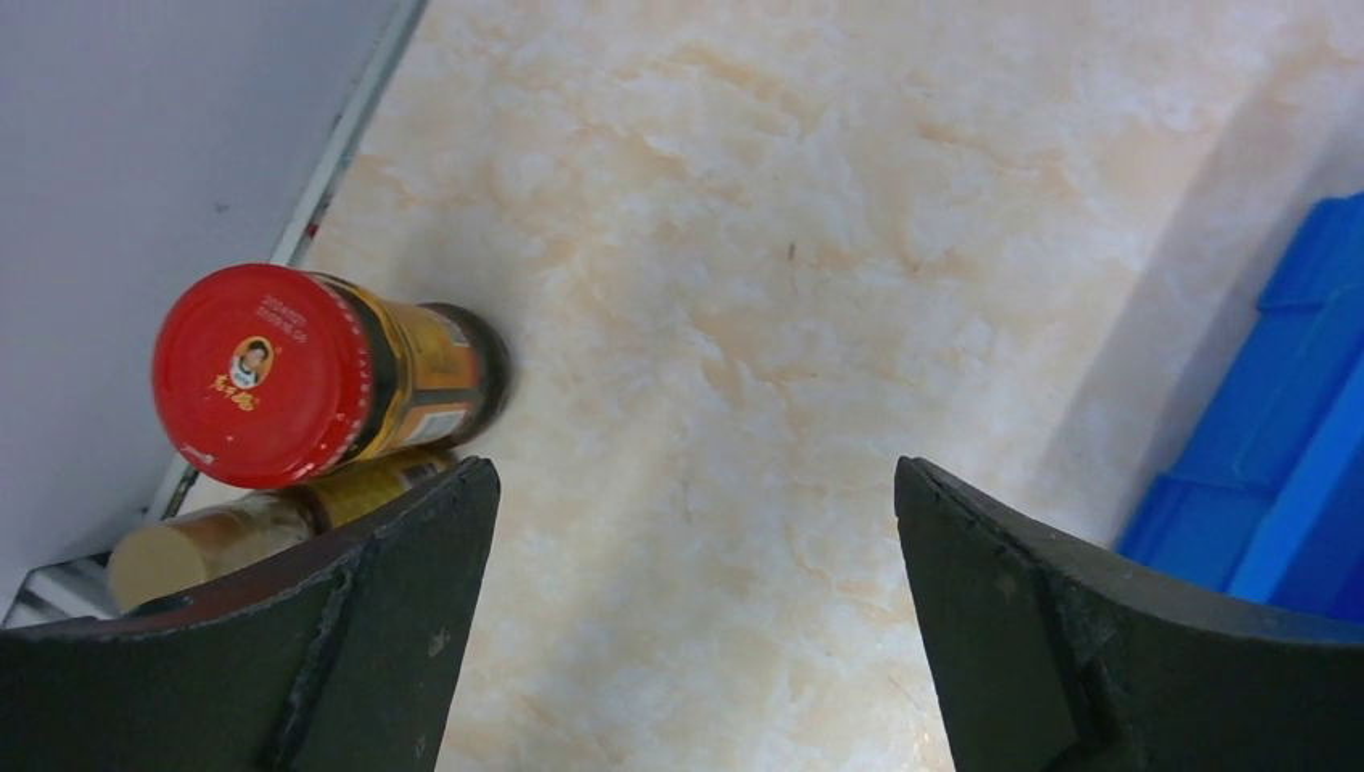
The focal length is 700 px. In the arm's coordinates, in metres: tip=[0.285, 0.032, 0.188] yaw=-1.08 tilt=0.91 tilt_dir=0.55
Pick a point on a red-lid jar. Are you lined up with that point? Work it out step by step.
Red-lid jar: at (314, 377)
Spot straight below the gripper: (719, 441)
Offset right in the image ≈ -0.111 m
Offset up in the image ≈ 0.023 m
Image right, in the arm's axes = (cos(yaw), sin(yaw)) = (cos(-1.08), sin(-1.08)) = (0.471, -0.882)
Image up, in the arm's axes = (-sin(yaw), cos(yaw)) = (0.882, 0.471)
Move = offset right * image right + offset up * image up = -0.111 * (0.471, -0.882) + 0.023 * (0.882, 0.471) = (-0.032, 0.109) m
Target = tip + move = (0.285, 0.032) + (-0.032, 0.109) = (0.253, 0.141) m
Length of the move = sqrt((-0.032)^2 + 0.109^2) = 0.114 m
Lined up (within 0.02 m)? 0.114 >= 0.02, so no
